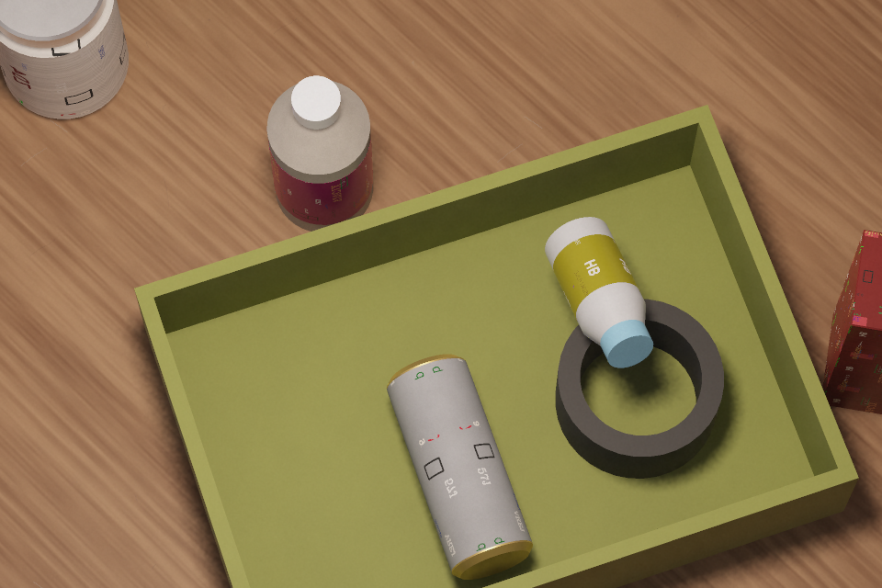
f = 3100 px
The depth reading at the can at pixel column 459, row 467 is 1.91 meters.
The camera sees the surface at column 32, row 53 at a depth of 1.94 meters.
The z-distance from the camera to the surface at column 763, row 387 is 1.98 meters.
